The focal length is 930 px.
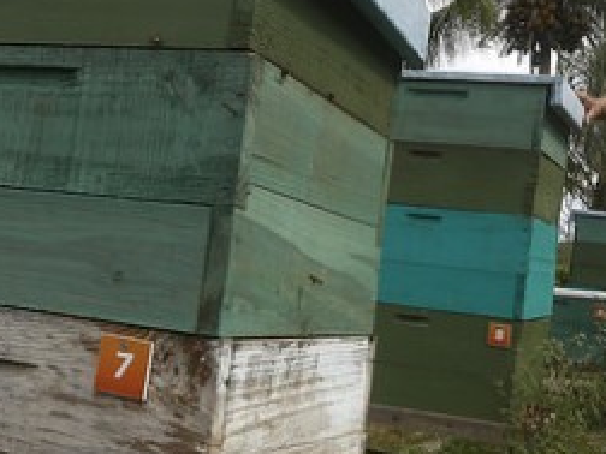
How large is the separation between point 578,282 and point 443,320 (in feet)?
22.1

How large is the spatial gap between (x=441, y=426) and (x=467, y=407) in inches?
4.5

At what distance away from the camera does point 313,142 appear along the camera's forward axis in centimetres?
144

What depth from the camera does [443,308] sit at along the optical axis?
10.5 ft

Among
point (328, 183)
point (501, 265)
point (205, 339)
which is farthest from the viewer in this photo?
point (501, 265)

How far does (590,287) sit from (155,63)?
8.71 m

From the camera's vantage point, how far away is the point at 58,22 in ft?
4.42

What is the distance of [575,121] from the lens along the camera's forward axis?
3.30 metres

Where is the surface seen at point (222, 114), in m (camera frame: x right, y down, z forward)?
(-0.10, -0.15, 1.22)

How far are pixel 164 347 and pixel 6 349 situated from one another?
25cm

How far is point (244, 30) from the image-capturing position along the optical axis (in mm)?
1222

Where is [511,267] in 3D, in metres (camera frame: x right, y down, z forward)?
(0.70, 0.14, 3.08)

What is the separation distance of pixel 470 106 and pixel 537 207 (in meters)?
0.41

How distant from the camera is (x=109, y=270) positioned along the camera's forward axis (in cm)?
126

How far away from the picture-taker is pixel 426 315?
10.6 feet

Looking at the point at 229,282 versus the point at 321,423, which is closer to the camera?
the point at 229,282

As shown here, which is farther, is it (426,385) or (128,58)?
(426,385)

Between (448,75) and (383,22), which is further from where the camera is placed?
(448,75)

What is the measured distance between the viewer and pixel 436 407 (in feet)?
10.6

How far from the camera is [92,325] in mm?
1255

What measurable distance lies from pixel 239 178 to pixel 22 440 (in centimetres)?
46

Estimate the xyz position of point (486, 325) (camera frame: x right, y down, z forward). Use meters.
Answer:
(0.62, 0.33, 3.12)

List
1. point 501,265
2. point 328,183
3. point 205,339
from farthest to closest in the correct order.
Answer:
point 501,265, point 328,183, point 205,339
